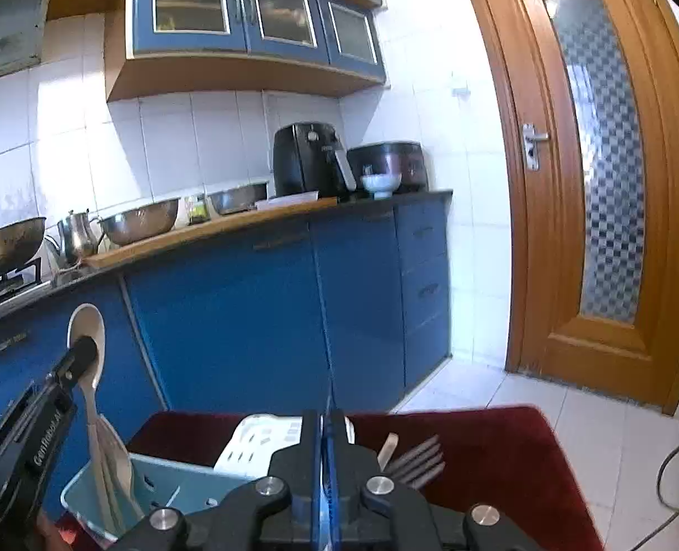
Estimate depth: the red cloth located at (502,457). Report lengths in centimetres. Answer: The camera is 30 centimetres from the red cloth located at (502,457).
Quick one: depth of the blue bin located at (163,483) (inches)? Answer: The camera is 7 inches from the blue bin located at (163,483).
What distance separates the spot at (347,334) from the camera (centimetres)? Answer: It's roughly 100 centimetres from the lens.
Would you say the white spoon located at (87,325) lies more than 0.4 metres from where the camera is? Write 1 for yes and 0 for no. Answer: 0
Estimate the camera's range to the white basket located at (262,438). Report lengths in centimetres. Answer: The white basket located at (262,438) sits about 26 centimetres away.
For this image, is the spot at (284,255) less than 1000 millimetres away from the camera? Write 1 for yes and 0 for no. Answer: 1
